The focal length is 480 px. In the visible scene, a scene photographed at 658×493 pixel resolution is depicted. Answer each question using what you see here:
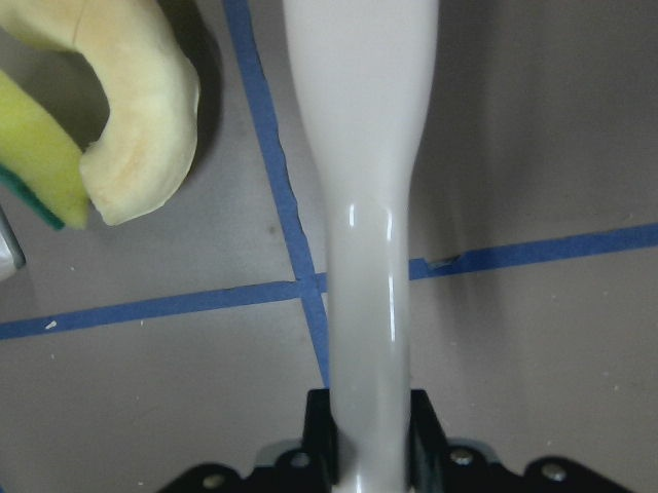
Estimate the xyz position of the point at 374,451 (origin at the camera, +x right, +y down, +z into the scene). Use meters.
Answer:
(0.013, 0.058, 0.137)

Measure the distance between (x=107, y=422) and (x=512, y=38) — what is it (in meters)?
0.278

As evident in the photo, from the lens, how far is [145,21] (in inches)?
6.49

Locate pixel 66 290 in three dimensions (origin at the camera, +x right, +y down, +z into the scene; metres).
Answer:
(-0.134, 0.021, 0.242)

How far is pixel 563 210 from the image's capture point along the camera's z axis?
0.191 m

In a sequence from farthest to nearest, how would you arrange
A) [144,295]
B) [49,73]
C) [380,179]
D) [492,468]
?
[144,295] → [49,73] → [380,179] → [492,468]

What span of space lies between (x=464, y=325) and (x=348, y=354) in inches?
3.81

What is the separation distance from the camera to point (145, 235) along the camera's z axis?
8.80 inches

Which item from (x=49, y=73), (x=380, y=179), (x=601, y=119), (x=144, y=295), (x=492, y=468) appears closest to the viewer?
(x=492, y=468)

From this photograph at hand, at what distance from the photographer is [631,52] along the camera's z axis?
0.551 ft

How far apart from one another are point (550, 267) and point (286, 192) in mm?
116

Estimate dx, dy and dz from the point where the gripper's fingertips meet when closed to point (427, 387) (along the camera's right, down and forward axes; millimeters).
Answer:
(35, 10, 70)

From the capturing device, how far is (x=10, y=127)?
0.175 meters

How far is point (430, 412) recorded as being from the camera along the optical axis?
0.460ft

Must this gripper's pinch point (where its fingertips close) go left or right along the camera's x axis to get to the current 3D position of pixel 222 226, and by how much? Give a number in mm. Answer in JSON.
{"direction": "left", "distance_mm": 61}

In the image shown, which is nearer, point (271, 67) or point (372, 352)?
point (372, 352)

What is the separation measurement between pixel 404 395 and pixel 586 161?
117 millimetres

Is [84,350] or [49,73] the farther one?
[84,350]

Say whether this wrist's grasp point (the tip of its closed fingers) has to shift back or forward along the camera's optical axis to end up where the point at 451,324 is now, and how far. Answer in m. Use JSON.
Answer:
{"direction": "forward", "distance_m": 0.056}

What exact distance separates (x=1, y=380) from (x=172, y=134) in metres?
0.201

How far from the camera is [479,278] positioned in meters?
0.207

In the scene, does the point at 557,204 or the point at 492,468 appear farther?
the point at 557,204

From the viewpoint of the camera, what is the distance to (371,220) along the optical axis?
0.133m

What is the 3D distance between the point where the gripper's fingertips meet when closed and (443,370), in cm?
7.8

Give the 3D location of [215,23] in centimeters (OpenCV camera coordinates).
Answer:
(-4.5, -8.7, 18.5)

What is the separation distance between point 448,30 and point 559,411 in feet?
0.582

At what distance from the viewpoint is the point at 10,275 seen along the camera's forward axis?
244 mm
